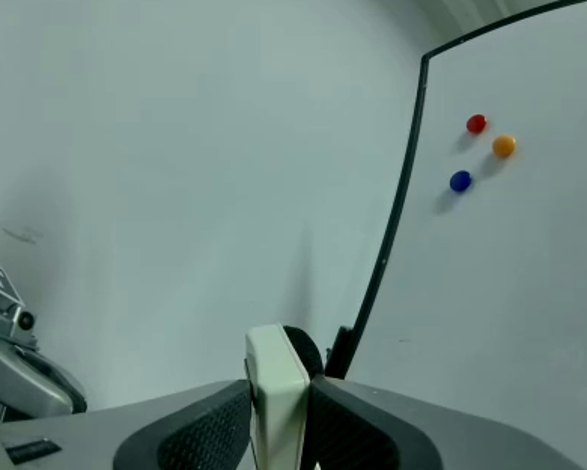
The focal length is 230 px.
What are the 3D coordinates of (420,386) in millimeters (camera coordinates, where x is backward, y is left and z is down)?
(-199, -142, 161)

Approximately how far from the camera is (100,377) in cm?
47.2

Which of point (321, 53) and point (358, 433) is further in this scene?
point (321, 53)

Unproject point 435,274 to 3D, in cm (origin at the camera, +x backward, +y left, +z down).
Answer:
(-24.4, -16.9, 4.4)

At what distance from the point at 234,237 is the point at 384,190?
70.9 centimetres

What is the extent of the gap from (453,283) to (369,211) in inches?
30.39

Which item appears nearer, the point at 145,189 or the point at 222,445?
the point at 222,445

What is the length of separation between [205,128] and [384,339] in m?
0.68

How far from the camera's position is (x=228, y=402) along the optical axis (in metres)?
0.07

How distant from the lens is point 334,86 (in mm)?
849

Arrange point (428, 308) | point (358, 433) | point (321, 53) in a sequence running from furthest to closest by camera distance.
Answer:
point (321, 53)
point (428, 308)
point (358, 433)

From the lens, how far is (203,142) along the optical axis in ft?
2.04

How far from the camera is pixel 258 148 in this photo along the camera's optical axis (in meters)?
0.70

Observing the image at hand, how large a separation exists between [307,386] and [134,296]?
2.107ft

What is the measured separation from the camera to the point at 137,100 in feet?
1.71

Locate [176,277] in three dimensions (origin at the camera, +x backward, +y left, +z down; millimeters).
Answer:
(-597, 334, 117)

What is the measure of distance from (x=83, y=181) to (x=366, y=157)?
3.244ft

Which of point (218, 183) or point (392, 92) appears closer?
point (218, 183)

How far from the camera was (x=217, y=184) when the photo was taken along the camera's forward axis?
648 mm

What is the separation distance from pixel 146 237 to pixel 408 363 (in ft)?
2.12

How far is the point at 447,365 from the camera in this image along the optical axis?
0.19 meters

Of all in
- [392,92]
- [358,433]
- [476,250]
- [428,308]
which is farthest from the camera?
[392,92]

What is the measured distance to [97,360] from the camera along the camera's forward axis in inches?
18.58
